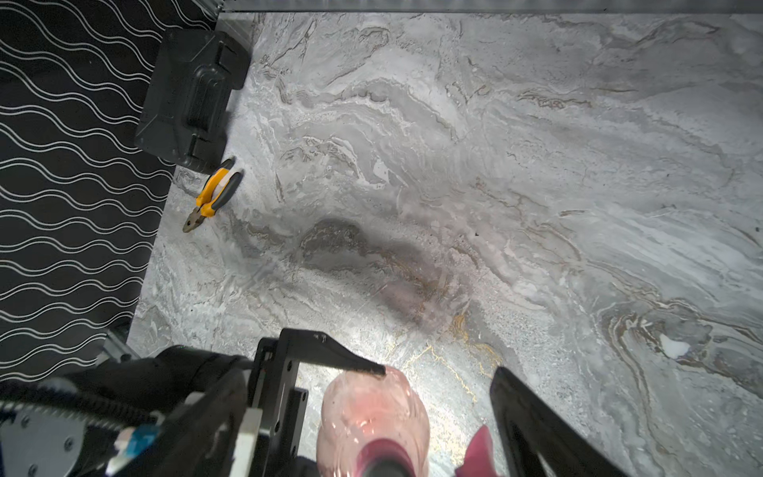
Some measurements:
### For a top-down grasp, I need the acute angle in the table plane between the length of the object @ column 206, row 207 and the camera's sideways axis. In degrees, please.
46

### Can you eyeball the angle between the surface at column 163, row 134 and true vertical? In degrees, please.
88

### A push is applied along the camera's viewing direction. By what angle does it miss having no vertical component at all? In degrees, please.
70

